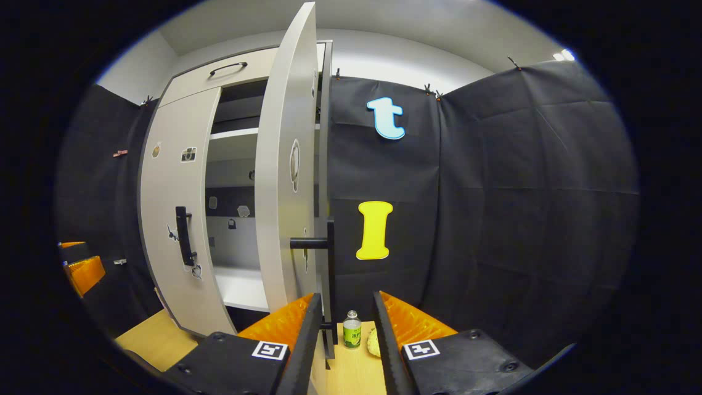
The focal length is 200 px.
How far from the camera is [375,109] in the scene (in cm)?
92.7

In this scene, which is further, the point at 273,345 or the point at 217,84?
the point at 217,84

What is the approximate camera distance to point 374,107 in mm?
928

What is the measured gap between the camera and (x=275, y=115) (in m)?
0.120

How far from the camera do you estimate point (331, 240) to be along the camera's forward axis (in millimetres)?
149

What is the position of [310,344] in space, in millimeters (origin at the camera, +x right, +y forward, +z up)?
(-20, 74, -85)

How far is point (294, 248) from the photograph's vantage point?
0.493 feet

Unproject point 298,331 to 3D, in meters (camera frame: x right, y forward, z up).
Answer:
(-0.027, 0.079, -0.079)

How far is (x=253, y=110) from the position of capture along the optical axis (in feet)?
1.796

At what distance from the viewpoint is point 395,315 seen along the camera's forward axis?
9.8cm

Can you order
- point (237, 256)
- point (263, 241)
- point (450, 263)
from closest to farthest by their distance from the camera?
point (263, 241)
point (237, 256)
point (450, 263)

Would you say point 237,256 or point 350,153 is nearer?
point 237,256

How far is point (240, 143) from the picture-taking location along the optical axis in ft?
1.376

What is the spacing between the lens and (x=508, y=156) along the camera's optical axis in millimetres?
614

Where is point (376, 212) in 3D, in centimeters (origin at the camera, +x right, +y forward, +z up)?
(12.1, 91.8, -8.1)

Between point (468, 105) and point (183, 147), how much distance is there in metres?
1.171

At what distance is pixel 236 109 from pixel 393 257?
977 millimetres

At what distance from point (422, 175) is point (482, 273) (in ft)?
2.044

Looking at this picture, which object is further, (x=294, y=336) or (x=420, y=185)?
(x=420, y=185)

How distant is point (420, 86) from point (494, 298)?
4.540ft

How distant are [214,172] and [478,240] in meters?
1.147

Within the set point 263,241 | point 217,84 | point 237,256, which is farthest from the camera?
point 237,256

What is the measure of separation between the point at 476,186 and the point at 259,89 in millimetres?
936
